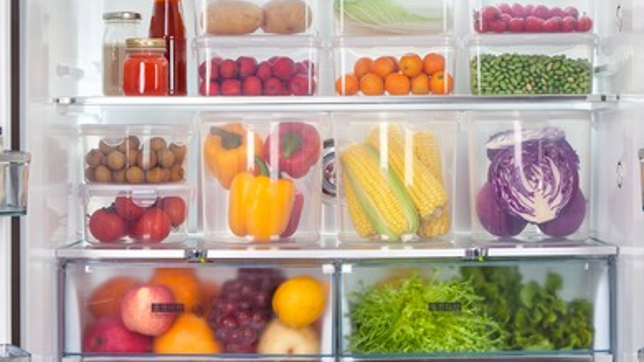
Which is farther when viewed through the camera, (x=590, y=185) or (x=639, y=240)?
(x=590, y=185)

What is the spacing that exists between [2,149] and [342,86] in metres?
0.75

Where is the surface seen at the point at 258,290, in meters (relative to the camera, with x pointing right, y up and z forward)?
(-0.13, -0.23, 2.76)

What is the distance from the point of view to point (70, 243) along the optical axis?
285cm

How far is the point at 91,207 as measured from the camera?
279 cm

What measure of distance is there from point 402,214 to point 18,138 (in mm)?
810

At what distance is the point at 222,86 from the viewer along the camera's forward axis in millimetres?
2776

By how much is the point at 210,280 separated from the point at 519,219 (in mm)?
672

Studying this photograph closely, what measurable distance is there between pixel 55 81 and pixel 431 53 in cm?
79

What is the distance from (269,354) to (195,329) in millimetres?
166

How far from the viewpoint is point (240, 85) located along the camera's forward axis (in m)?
2.77

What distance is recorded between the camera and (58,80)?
2725 millimetres

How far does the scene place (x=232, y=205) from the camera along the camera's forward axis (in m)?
2.78

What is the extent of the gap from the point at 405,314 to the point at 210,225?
464 mm

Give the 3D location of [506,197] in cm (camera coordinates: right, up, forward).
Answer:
(39, -4, 277)

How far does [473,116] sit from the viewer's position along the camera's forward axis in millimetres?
2814

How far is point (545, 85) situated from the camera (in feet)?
8.94

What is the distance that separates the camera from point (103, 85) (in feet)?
9.40

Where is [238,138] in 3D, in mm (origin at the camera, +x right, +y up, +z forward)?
(-179, 92, 2800)
